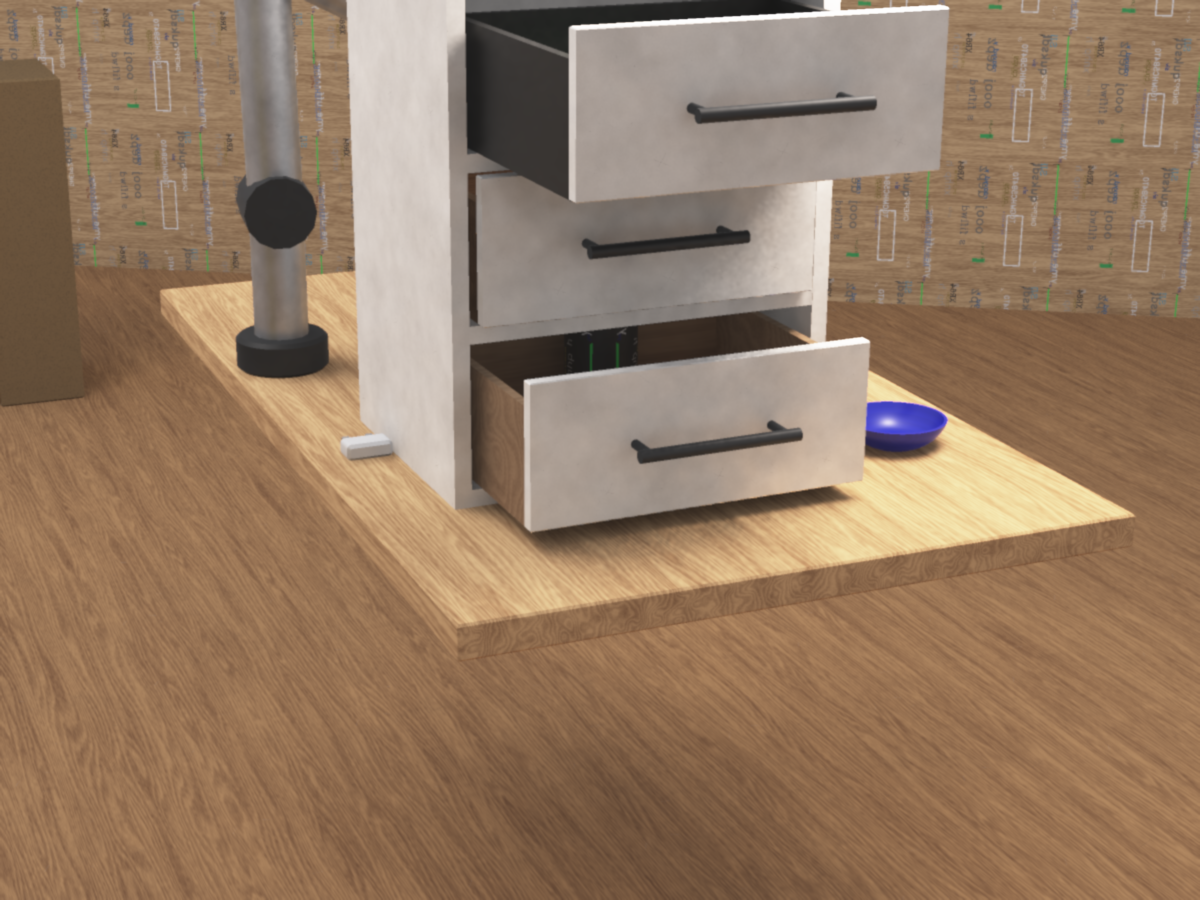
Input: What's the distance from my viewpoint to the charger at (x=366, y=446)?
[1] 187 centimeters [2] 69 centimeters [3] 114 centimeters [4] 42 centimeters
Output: 1
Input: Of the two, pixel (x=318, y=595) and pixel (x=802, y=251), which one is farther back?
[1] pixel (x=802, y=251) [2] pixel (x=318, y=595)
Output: 2
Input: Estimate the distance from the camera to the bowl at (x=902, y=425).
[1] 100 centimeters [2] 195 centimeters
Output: 2
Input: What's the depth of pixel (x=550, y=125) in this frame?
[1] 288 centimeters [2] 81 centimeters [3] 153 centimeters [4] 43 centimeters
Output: 3
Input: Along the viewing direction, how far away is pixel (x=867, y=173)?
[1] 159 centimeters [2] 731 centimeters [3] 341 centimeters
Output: 1
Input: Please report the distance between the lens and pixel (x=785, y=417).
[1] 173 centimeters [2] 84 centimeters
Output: 1
